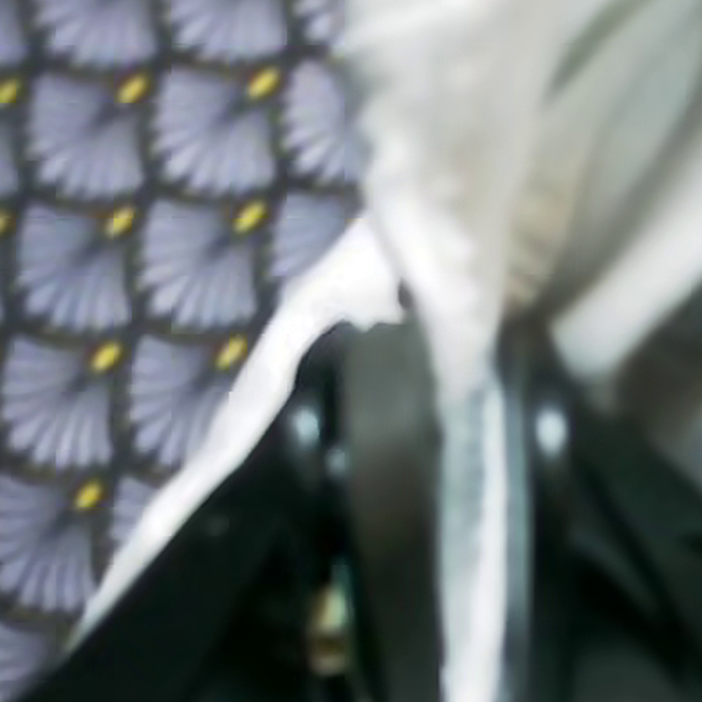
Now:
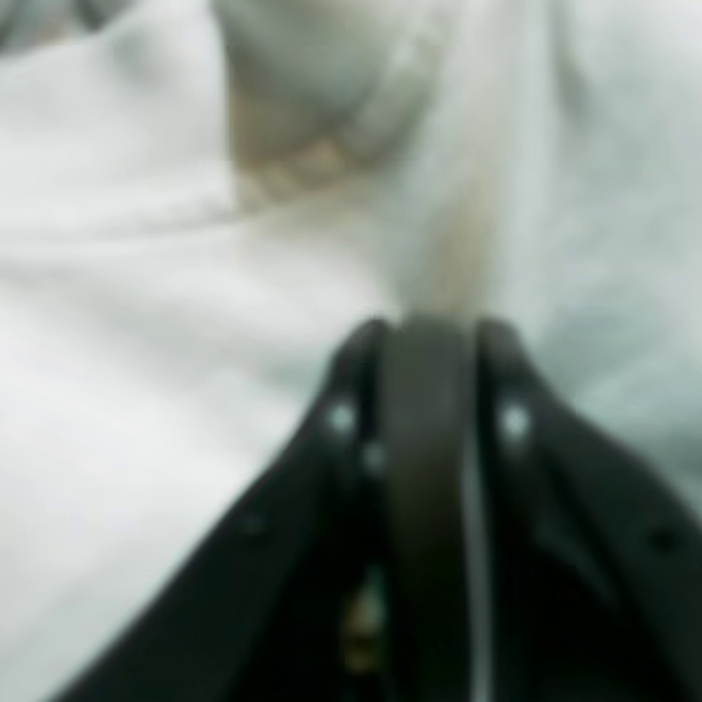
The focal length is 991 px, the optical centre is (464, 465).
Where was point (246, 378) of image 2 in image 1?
out of view
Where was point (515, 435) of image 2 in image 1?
on the gripper
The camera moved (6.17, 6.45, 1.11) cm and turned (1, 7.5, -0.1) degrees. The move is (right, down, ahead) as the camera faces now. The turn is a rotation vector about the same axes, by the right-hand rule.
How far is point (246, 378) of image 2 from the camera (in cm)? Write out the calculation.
In image 1: out of view, so can't triangulate
Estimated depth ≈ 13.1 cm
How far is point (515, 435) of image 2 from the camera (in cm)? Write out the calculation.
In image 1: it moves with the camera, so can't triangulate
Estimated depth ≈ 9.7 cm
